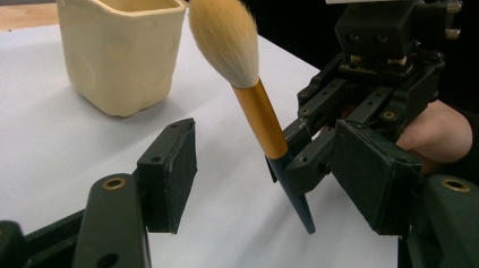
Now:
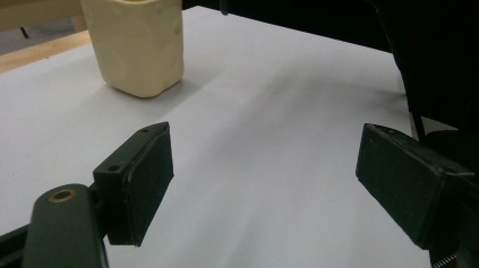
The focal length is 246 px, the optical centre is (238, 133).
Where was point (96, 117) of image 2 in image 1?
[47, 130]
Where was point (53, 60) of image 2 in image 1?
[16, 36]
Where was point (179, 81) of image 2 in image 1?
[162, 101]
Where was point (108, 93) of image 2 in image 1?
[72, 99]
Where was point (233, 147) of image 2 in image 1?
[203, 206]
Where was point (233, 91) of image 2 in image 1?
[220, 126]
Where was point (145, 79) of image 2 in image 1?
[119, 98]
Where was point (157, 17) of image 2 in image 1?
[148, 33]
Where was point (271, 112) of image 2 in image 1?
[255, 164]
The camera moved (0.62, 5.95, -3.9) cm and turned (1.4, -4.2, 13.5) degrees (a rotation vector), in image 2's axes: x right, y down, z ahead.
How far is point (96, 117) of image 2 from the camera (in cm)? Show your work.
Same point in image 1: (47, 130)
Lens distortion: small
Corrected for the turn = (47, 130) rotated by (-1.4, 4.2, -13.5) degrees = (79, 176)
Parallax in y = 176 - 117 = 59 px
Pixels from centre = 176 - 133 = 43 px
Depth = (focal length · move down - pixels from centre · move ahead) / parallax = (246 · 5.95 - 43 · (-3.9)) / 59 = (1463.7 - (-167.7)) / 59 = 1631.4 / 59 = 27.7 cm
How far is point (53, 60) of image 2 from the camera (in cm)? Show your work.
Same point in image 1: (16, 36)
Lens distortion: small
Corrected for the turn = (16, 36) rotated by (-1.4, 4.2, -13.5) degrees = (34, 97)
Parallax in y = 97 - 60 = 37 px
Pixels from centre = 97 - 133 = -36 px
Depth = (focal length · move down - pixels from centre · move ahead) / parallax = (246 · 5.95 - (-36) · (-3.9)) / 37 = (1463.7 - 140.4) / 37 = 1323.3 / 37 = 35.8 cm
